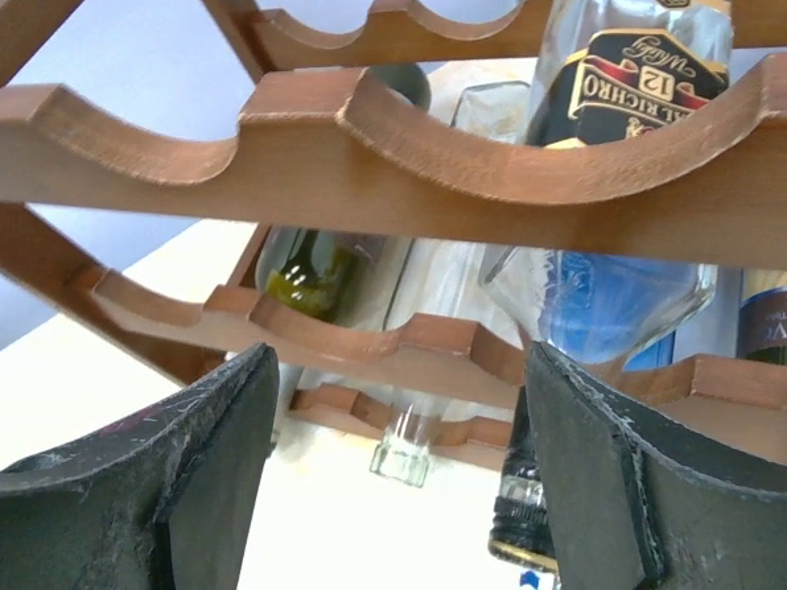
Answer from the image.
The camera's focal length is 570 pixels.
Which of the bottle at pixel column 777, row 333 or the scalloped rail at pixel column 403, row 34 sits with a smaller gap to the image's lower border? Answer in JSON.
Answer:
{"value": "the bottle"}
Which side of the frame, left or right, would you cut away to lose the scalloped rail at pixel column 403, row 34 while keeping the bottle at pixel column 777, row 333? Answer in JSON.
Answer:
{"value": "left"}
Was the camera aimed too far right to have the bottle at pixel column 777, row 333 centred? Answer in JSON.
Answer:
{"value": "no"}
